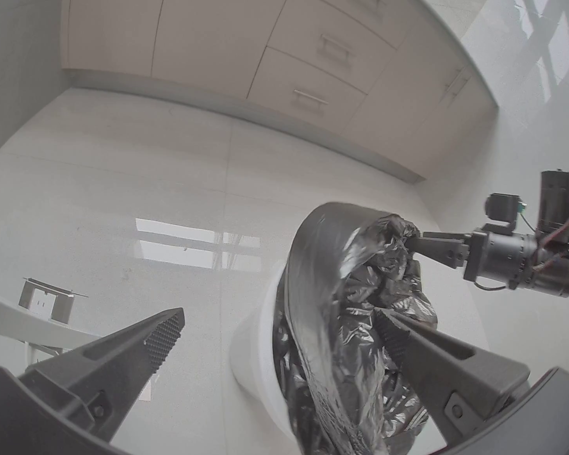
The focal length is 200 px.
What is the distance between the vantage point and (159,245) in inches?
14.96

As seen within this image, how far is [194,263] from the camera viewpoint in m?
0.397

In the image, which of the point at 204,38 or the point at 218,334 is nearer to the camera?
the point at 218,334

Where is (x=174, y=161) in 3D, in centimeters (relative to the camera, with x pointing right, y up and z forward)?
(-31.7, 18.9, 51.8)

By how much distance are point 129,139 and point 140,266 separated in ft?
1.376

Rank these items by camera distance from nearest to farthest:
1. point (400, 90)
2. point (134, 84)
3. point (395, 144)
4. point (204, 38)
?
point (204, 38) → point (134, 84) → point (400, 90) → point (395, 144)

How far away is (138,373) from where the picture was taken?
56mm

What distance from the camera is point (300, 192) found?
67.9 cm

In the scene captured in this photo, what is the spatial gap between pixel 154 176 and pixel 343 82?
74.5 cm

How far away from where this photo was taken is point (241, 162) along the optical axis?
2.092 feet

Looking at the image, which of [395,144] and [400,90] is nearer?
[400,90]

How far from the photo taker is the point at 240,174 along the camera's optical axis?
605 mm

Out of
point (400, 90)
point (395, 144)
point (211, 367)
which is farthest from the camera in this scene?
point (395, 144)

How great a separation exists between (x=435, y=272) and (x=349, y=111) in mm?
809

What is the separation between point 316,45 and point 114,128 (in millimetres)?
735

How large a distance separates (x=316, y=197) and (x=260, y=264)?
1.140 feet

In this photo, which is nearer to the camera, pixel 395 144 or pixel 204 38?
pixel 204 38

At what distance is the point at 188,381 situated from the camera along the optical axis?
269mm

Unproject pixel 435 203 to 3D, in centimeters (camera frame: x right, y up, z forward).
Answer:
(97.3, 14.1, 112.5)

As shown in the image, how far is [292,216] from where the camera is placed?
59.9 cm

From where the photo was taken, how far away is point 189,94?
65.5 centimetres

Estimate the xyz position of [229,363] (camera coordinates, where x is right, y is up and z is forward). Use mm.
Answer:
(-96, -245, 319)

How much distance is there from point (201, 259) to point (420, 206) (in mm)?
1295
